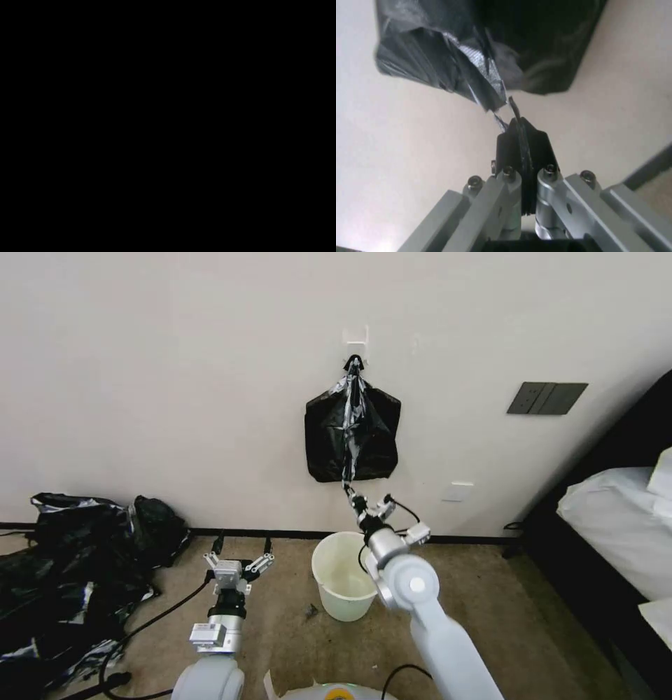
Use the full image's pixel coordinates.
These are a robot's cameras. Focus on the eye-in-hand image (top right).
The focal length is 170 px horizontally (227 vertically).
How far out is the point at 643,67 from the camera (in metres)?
0.342

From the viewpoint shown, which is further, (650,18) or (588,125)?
(588,125)

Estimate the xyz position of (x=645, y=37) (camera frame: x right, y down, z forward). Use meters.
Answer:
(0.260, -0.123, 0.311)

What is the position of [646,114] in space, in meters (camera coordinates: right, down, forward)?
(0.339, -0.020, 0.403)

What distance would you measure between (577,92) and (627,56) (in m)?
0.103

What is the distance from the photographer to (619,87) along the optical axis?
37.2 centimetres

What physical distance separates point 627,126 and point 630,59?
15.0cm

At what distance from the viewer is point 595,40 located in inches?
12.66

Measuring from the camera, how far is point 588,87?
1.241 ft

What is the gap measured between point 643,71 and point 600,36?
120 millimetres

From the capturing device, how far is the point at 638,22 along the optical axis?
0.299 meters

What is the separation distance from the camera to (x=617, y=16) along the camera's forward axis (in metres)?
0.297

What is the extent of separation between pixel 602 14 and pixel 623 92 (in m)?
0.152

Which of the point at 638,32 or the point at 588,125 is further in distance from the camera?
the point at 588,125

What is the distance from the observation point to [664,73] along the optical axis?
1.129 ft

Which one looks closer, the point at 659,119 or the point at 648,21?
the point at 648,21

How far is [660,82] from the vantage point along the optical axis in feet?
1.168
